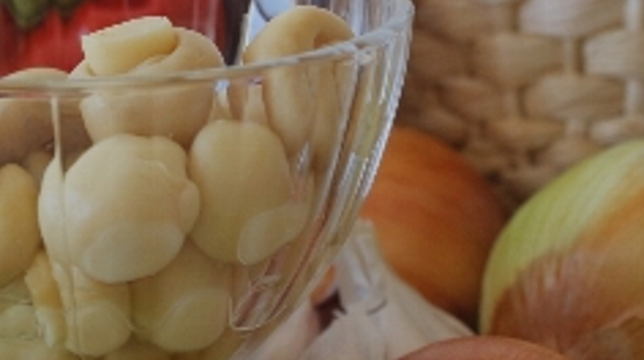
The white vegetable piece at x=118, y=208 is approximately 2.6 cm in width.
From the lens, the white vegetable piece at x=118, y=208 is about 40.1 cm away.
